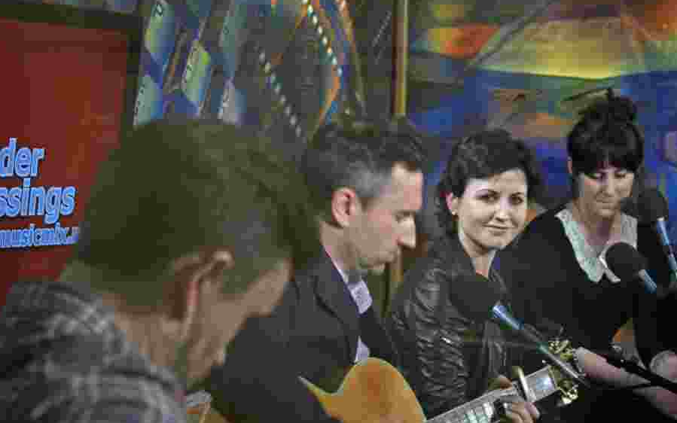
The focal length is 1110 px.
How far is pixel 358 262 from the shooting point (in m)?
3.34

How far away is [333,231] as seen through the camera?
327 cm

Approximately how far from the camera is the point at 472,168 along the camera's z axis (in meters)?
3.61

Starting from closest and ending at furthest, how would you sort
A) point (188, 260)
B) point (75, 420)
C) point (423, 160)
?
point (75, 420) → point (188, 260) → point (423, 160)

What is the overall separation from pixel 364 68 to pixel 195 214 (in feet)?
7.10

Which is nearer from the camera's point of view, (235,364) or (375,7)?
(235,364)

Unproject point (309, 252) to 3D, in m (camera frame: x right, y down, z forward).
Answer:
(-0.05, 0.06, 1.75)

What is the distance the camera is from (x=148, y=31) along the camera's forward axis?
2949mm

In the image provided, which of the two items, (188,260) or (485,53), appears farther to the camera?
(485,53)

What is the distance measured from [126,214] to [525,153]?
226 cm

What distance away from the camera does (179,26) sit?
3.05 m

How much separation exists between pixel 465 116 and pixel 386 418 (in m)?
1.07

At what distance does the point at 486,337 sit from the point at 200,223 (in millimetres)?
2126

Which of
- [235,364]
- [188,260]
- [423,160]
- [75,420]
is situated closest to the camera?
[75,420]

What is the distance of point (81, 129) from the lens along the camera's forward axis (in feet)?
9.24

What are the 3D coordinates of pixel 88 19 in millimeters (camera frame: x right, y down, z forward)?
(-628, -481, 2787)

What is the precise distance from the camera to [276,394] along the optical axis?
3006 mm

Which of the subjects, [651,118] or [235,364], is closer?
[235,364]

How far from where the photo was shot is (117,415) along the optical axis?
4.28ft

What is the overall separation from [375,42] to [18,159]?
144 centimetres

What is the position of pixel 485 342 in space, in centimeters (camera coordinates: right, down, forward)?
(47, 42, 355)

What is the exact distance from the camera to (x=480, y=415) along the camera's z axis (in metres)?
3.48

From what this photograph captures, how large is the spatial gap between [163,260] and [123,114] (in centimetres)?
143
